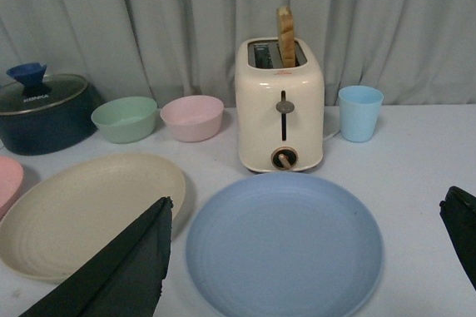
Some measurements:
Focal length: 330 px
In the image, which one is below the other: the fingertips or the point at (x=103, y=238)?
the point at (x=103, y=238)

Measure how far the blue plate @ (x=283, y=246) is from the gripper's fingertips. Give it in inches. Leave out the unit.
12.7

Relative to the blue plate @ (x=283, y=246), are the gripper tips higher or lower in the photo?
higher

